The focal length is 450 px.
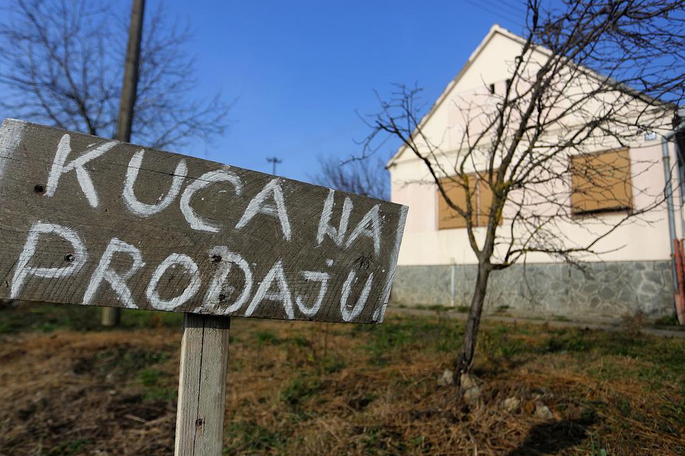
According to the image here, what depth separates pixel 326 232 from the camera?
1.40m

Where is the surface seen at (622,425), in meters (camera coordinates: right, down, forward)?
(1.72, 1.21, 2.70)

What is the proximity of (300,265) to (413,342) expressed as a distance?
484cm

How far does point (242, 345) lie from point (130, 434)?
2814mm

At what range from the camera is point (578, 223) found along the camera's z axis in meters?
4.27

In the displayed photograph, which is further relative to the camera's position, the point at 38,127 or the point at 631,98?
the point at 631,98

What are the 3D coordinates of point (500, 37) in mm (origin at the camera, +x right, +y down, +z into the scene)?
(4319, -5180, 12048)

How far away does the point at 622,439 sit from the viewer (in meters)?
2.42

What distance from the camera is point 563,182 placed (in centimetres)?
398

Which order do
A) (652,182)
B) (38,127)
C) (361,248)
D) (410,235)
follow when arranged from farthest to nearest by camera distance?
(410,235), (652,182), (361,248), (38,127)

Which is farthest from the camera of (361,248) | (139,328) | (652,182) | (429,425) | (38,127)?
(652,182)

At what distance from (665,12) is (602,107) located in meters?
0.76

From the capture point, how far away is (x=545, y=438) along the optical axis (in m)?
2.79

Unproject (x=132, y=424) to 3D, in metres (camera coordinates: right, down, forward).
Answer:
(-1.60, 1.50, 3.44)

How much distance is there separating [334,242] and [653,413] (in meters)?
2.69

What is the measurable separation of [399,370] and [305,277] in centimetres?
318

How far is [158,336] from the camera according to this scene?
6.88m

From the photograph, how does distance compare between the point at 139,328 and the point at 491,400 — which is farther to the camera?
the point at 139,328

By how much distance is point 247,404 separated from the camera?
3700mm

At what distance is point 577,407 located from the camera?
3.12 m

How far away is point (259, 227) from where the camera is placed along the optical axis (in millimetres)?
1297

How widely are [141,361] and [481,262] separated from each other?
4059 mm

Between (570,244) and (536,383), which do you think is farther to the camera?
(570,244)
